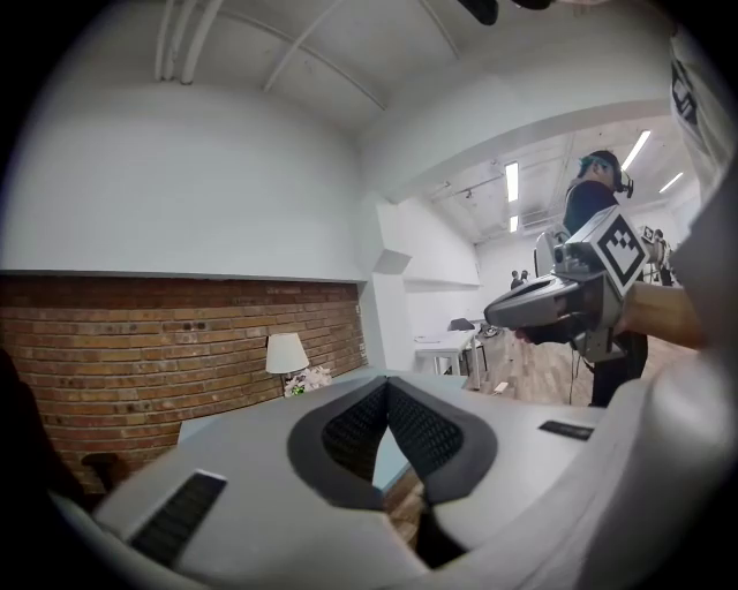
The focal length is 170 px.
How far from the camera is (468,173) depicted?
2150 mm

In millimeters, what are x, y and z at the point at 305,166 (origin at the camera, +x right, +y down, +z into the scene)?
(-534, -907, 1054)

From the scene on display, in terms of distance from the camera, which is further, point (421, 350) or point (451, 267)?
point (451, 267)

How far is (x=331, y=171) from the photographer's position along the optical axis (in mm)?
1242

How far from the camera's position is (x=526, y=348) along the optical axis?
7.753ft

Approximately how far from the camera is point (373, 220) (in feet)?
4.141

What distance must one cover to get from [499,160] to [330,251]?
8.955 feet

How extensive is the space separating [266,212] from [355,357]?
1.127 meters

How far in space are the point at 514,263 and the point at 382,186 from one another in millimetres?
4558

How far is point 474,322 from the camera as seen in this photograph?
2.616 m

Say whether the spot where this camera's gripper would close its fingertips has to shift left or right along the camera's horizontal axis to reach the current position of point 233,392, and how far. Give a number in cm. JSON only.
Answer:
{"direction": "left", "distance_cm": 72.1}

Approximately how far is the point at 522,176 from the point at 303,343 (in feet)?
12.766

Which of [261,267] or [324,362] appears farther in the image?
[324,362]

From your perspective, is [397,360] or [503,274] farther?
[503,274]

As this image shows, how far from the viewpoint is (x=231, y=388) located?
633mm

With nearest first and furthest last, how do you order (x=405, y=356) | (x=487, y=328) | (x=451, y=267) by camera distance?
(x=405, y=356) → (x=451, y=267) → (x=487, y=328)

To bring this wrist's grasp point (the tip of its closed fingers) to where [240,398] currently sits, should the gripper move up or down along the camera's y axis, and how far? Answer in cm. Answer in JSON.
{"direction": "down", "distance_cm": 48.5}

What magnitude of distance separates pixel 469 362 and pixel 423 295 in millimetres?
1176

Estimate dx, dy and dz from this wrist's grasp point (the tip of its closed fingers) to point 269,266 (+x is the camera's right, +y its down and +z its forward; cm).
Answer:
(-56.5, -17.6, 69.0)

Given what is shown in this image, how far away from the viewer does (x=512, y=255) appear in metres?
4.025

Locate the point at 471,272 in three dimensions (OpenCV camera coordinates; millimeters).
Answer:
(2256, -442, 3937)

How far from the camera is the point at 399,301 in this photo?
147.4cm

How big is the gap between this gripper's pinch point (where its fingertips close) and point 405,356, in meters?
1.377

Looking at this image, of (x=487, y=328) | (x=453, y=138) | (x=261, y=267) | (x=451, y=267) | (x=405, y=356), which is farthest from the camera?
(x=487, y=328)

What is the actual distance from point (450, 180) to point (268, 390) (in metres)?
3.212

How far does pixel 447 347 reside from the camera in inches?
52.75

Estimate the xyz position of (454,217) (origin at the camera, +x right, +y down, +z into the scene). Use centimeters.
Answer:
(169.9, -163.6, 351.9)
